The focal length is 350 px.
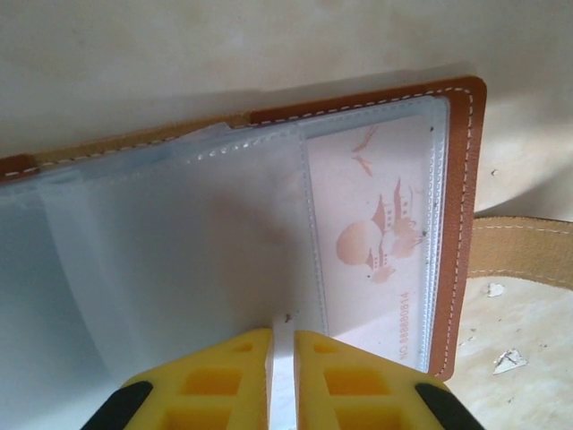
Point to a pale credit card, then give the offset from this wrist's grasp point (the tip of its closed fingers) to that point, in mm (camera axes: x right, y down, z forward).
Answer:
(376, 242), offset (25, -28, 0)

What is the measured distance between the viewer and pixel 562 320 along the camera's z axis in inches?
5.44

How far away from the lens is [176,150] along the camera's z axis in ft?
0.241

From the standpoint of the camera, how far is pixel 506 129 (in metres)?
0.096

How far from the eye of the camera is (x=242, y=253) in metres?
0.084

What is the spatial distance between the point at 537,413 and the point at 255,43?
0.202 metres

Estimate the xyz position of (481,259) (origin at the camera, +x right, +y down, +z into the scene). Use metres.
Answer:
(0.064, 0.013, 0.112)

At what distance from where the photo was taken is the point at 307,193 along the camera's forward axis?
82mm

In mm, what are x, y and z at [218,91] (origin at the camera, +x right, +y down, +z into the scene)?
(-13, -27, 75)

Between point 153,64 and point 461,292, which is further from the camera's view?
point 461,292

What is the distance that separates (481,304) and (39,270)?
0.133 metres

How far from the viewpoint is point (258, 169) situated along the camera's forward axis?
0.077m

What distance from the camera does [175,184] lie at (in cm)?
7.5

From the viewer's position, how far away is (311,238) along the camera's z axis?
0.087m

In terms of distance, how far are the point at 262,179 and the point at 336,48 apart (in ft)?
0.108

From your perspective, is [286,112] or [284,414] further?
[284,414]

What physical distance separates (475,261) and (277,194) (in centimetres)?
7.3

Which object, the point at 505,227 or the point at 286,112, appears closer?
the point at 286,112
